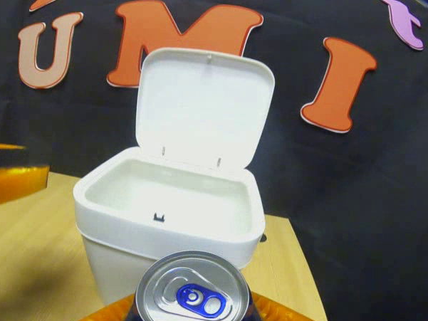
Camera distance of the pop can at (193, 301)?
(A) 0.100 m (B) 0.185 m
(A) 0.100 m
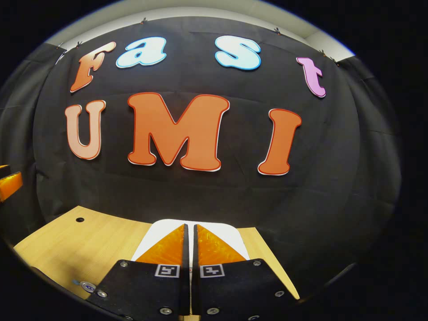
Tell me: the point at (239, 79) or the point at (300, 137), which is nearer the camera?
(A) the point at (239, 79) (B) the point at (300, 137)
(A) the point at (239, 79)
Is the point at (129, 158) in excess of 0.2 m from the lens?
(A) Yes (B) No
(A) Yes
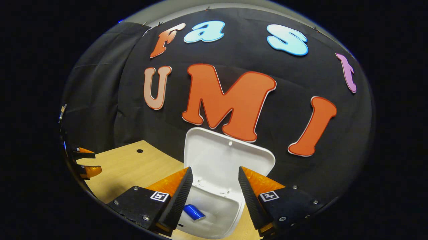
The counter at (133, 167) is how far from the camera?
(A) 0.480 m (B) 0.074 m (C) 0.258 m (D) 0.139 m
(A) 0.480 m
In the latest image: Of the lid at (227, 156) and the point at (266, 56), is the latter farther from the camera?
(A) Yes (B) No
(A) Yes
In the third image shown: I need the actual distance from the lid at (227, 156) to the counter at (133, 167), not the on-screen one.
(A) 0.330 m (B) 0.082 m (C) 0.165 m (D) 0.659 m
(D) 0.659 m
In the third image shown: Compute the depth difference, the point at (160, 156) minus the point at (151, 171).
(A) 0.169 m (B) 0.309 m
(A) 0.169 m
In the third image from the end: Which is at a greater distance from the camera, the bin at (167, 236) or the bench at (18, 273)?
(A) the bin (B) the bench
(B) the bench
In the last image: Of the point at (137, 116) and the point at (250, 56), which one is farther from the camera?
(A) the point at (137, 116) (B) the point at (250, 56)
(A) the point at (137, 116)
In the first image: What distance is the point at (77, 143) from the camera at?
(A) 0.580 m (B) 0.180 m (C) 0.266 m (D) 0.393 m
(A) 0.580 m
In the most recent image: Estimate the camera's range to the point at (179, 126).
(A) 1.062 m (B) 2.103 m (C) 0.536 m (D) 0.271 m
(C) 0.536 m
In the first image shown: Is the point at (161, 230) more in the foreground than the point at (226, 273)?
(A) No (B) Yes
(A) No
